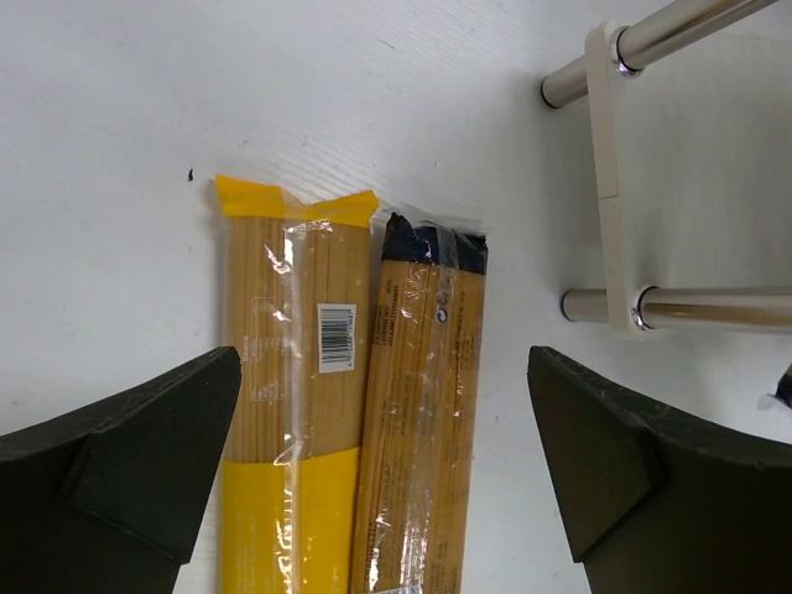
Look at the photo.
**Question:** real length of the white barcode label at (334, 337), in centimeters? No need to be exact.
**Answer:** Around 4 centimeters, longest side.

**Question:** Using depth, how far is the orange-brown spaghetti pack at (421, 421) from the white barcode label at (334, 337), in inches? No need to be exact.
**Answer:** Close to 3 inches.

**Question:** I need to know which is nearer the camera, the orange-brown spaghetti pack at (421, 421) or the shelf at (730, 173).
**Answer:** The orange-brown spaghetti pack, I think.

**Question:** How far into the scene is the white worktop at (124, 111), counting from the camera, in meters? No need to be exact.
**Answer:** Somewhere near 0.25 meters.

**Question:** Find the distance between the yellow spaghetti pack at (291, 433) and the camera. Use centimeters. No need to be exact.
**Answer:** It's 26 centimeters away.

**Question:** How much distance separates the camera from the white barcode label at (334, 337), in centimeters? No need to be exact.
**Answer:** That's 27 centimeters.

